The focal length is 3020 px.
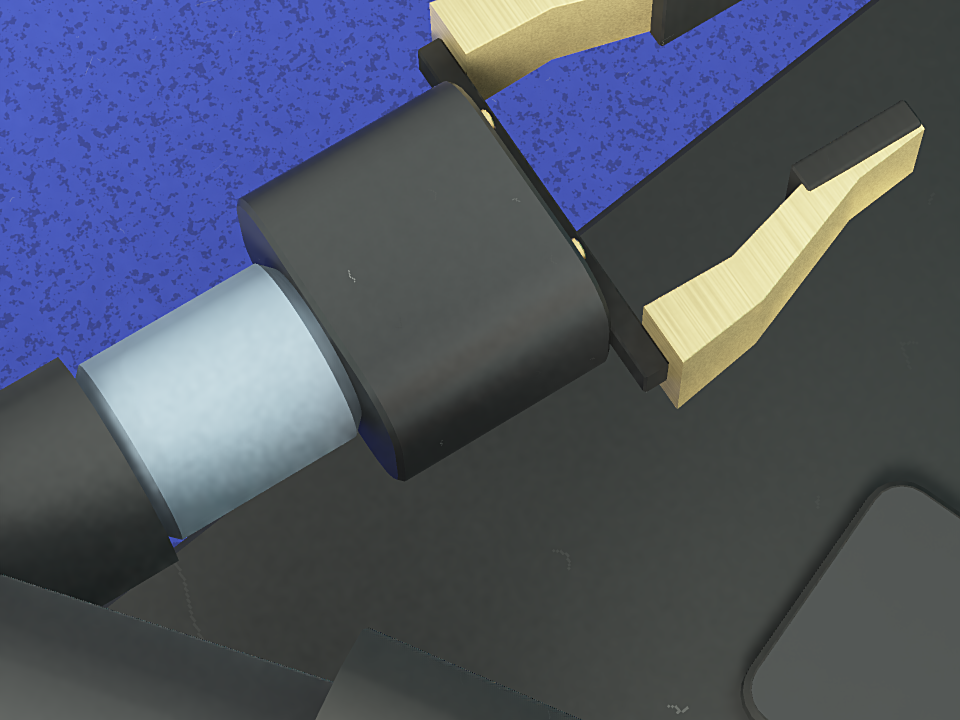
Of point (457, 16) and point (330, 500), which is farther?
point (330, 500)

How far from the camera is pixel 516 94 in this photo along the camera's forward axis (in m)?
1.623

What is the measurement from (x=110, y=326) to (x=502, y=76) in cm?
95.2

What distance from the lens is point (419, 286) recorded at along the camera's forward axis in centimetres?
59.9

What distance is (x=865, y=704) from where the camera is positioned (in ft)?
2.535

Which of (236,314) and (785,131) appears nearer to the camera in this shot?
(236,314)

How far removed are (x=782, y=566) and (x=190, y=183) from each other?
0.855 meters

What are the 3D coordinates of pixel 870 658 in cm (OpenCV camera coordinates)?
(10.0, 7.7, 77.6)

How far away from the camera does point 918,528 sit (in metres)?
0.786

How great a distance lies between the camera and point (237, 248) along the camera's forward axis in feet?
5.220

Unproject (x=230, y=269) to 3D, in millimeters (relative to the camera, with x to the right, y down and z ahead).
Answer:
(-131, -48, 1588)

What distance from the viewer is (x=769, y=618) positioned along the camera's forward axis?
786 mm

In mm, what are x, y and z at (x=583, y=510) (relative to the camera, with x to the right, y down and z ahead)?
(27, 39, 791)

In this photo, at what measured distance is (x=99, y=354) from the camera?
606mm

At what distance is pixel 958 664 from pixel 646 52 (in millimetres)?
891

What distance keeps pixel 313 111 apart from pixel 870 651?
88.3 cm

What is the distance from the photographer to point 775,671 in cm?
77.4

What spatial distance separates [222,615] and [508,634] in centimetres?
7.4

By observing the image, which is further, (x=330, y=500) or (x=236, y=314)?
(x=330, y=500)

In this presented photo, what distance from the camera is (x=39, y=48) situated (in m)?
1.616

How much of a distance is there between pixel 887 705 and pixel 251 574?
0.548ft
